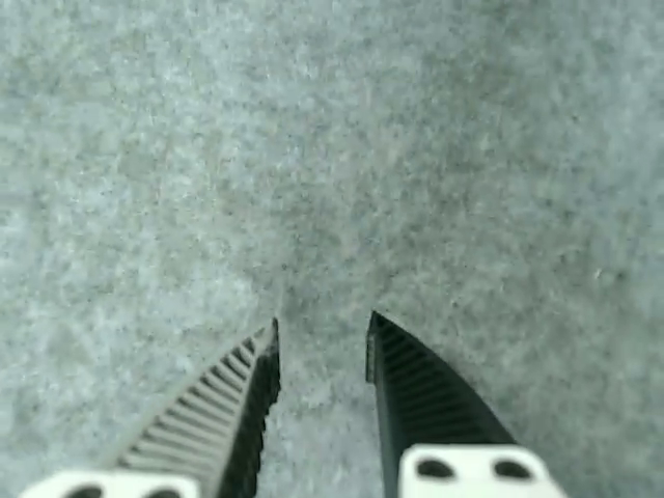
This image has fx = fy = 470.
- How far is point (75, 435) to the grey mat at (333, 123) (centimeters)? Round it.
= 12
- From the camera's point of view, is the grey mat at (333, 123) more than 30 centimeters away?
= no
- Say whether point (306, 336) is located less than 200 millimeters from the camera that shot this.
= yes
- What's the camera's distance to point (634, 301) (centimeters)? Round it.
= 14
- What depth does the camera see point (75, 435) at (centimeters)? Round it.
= 14
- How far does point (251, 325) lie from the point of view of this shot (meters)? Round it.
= 0.14
